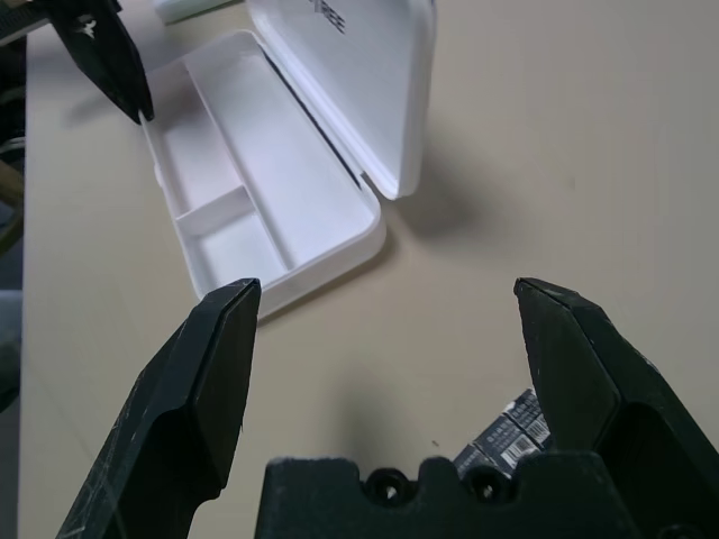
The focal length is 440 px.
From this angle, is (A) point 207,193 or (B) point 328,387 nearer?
(B) point 328,387

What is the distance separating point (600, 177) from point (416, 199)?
81mm

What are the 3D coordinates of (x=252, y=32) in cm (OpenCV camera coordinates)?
(-7.4, -17.6, 32.5)

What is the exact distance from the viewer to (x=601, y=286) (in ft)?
0.542

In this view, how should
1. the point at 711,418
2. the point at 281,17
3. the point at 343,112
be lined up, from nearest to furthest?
1. the point at 711,418
2. the point at 343,112
3. the point at 281,17

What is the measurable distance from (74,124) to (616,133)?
1.059ft

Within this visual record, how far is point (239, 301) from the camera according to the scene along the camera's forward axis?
0.339 feet

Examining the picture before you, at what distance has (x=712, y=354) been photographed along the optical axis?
0.145m

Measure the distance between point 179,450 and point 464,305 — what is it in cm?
12.1

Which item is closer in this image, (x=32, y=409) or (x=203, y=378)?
(x=203, y=378)

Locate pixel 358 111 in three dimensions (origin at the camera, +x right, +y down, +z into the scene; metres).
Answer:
(0.003, -0.071, 0.200)

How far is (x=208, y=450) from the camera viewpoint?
8.0 cm

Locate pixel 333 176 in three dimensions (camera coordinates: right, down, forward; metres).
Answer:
(-0.010, -0.045, 0.217)

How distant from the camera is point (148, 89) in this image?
0.265 meters

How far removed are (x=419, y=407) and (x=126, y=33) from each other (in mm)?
261

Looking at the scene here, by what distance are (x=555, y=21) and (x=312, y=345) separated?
9.36 inches

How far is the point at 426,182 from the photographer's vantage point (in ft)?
0.699

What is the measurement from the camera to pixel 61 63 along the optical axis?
343 mm

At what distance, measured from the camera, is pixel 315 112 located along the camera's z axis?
0.783ft

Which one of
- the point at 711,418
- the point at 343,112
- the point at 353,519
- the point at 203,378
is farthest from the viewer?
the point at 343,112

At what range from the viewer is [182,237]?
20.5 centimetres

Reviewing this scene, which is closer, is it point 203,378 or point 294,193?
point 203,378

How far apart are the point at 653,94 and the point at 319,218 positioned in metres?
0.173
